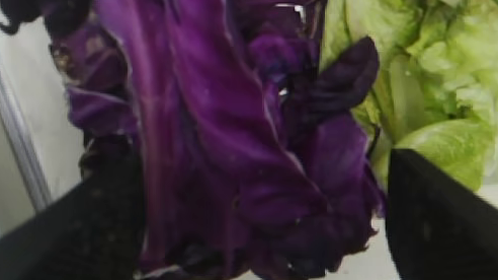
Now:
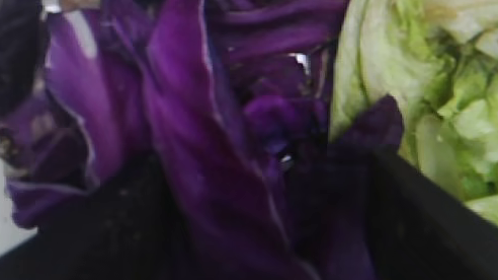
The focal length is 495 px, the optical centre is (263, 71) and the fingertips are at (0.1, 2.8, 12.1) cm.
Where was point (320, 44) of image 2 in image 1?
out of view
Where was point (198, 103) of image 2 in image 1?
[212, 29]
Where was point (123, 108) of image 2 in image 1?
[154, 34]
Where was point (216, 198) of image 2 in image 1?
[220, 108]
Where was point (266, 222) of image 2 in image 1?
[260, 121]
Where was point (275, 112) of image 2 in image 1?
[276, 48]
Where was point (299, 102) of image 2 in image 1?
[295, 42]
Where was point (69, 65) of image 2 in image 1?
out of view
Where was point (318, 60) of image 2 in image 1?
[312, 10]
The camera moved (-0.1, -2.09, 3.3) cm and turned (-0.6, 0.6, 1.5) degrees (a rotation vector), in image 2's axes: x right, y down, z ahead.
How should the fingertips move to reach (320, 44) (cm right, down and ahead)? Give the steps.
Same point in image 1: out of view, so can't triangulate
Depth ≈ 14.1 cm
Right of the camera = (x − centre x) × depth ÷ focal length = (320 − 263) × 14.1 ÷ 495 = 1.6 cm
Down from the camera = (y − centre y) × depth ÷ focal length = (44 − 71) × 14.1 ÷ 495 = -0.8 cm
From the fingertips = (right, down, depth) − fingertips = (1.6, -0.8, 14.1) − (0.1, 2.8, 12.1) = (1.5, -3.6, 2.0) cm
Between the fingers? no
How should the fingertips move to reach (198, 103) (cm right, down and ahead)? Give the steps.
Same point in image 1: (212, 29)
Lens distortion: small
Corrected for the turn = (212, 29) rotated by (0.6, -0.6, -1.5) degrees = (206, 25)
Parallax in y = 25 − 103 = -78 px
Pixels from centre = 25 − 71 = -46 px
Depth = (focal length × move down − pixels from centre × move ahead) ÷ parallax = (495 × (-2.09) − (-46) × 3.3) ÷ (-78) = (-1034.55 − (-151.8)) ÷ (-78) = -882.75 ÷ (-78) = 11.3 cm
Right of the camera = (x − centre x) × depth ÷ focal length = (198 − 263) × 11.3 ÷ 495 = -1.5 cm
Down from the camera = (y − centre y) × depth ÷ focal length = (103 − 71) × 11.3 ÷ 495 = 0.7 cm
From the fingertips = (right, down, depth) − fingertips = (-1.5, 0.7, 11.3) − (0.1, 2.8, 12.1) = (-1.6, -2.1, -0.8) cm
Between the fingers? no
